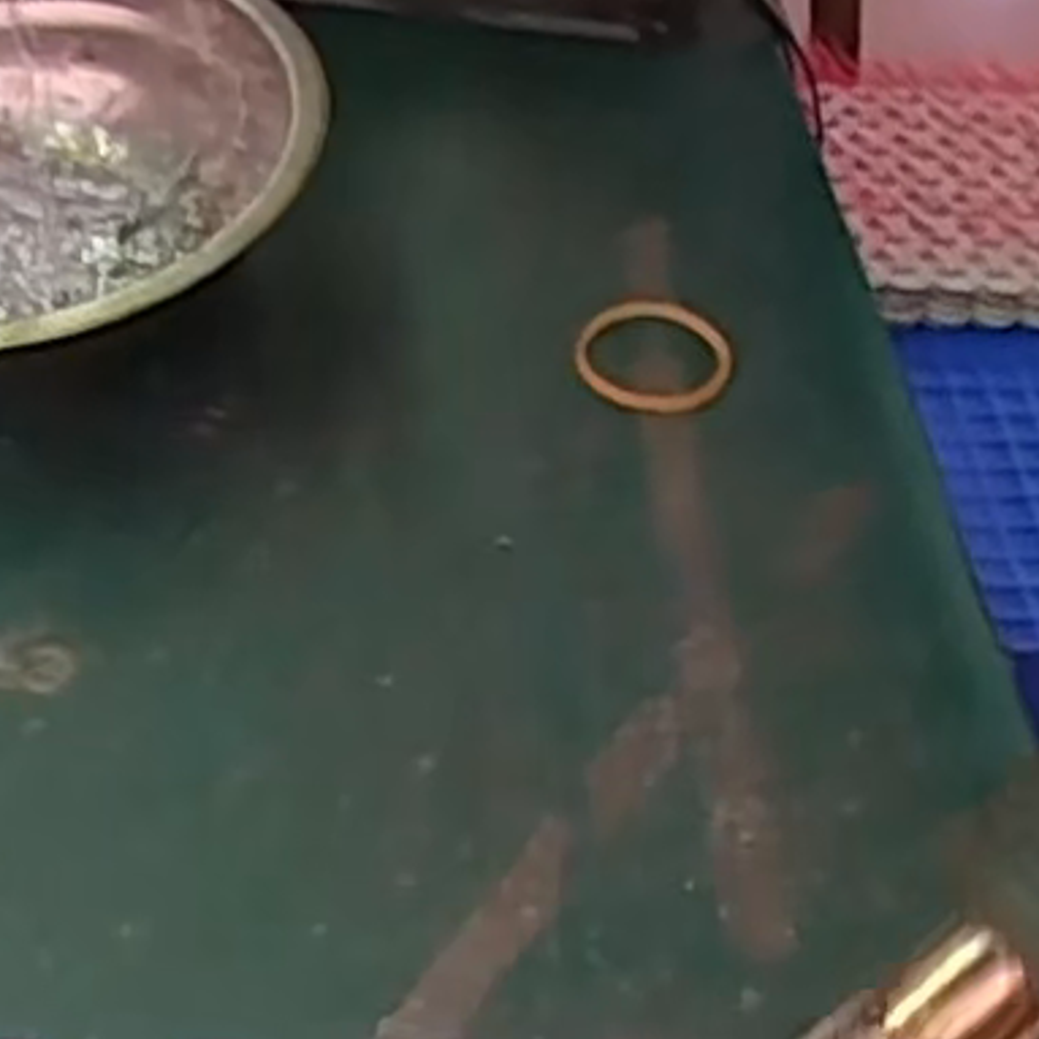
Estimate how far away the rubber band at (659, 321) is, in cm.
36.0
